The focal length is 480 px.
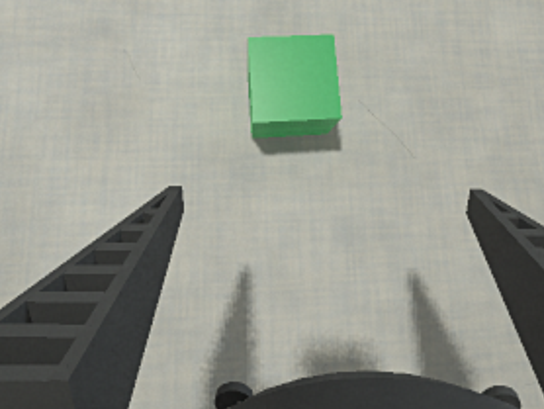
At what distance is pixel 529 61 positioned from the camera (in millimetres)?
292

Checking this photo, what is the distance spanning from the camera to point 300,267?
279 millimetres

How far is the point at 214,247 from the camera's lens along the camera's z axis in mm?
277

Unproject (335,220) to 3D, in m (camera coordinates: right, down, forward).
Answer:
(0.037, 0.008, 0.281)

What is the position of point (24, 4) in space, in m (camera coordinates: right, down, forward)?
(-0.147, -0.118, 0.275)

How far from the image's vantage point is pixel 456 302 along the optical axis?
28.3cm

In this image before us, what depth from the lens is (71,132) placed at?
0.274 metres

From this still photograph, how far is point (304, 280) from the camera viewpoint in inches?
10.98

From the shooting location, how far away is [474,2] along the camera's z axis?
292 mm

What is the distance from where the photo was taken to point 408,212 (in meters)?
0.284
